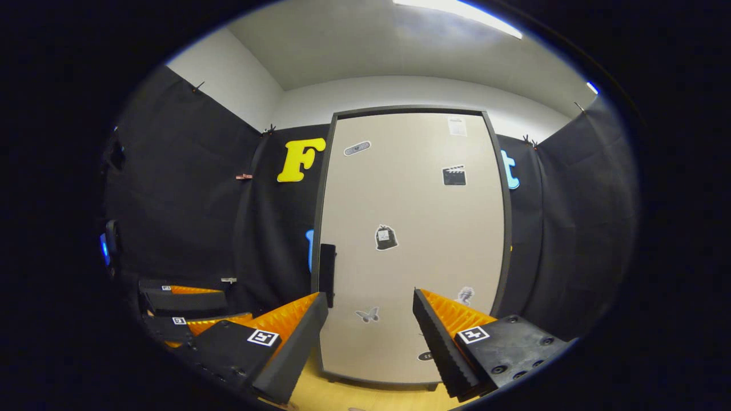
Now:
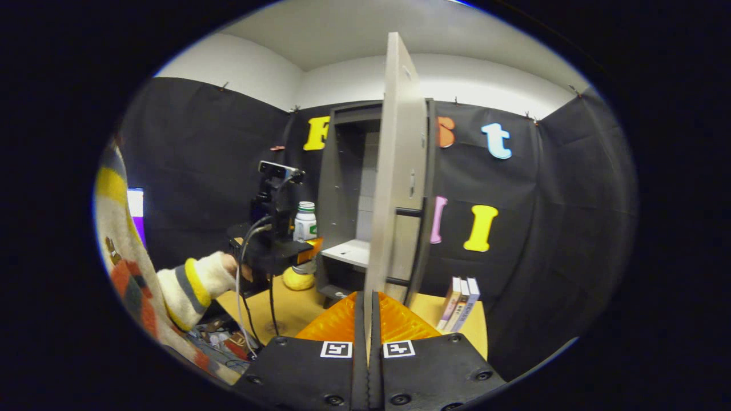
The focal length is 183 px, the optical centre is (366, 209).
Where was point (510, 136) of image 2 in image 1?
[515, 163]
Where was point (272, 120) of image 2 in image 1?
[241, 139]
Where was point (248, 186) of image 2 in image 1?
[205, 225]
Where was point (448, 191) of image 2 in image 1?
hidden
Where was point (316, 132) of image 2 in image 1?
[293, 158]
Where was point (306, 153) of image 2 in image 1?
[280, 186]
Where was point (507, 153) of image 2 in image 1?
[516, 182]
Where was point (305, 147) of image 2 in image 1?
[278, 178]
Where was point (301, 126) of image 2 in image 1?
[276, 150]
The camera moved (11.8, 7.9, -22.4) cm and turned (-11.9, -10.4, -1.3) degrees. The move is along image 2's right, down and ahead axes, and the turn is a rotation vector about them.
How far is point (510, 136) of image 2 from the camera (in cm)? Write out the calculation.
In image 1: (515, 163)
Lens distortion: too large to triangulate
Depth by eye ~ 74.3 cm
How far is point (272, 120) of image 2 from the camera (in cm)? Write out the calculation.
In image 1: (241, 139)
Lens distortion: too large to triangulate
Depth by eye ~ 111.1 cm
